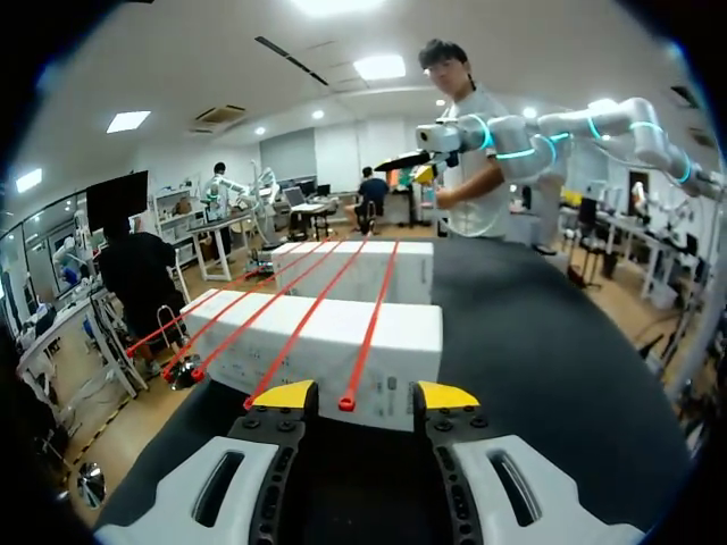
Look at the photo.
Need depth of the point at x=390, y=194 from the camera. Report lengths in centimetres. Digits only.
453.4
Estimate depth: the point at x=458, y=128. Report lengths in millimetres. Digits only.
469
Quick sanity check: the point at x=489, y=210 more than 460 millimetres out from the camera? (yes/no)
yes
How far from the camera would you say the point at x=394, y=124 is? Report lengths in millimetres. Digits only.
4275
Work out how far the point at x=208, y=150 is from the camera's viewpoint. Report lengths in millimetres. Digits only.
3850
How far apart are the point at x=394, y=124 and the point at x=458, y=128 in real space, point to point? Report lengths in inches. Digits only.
189.4
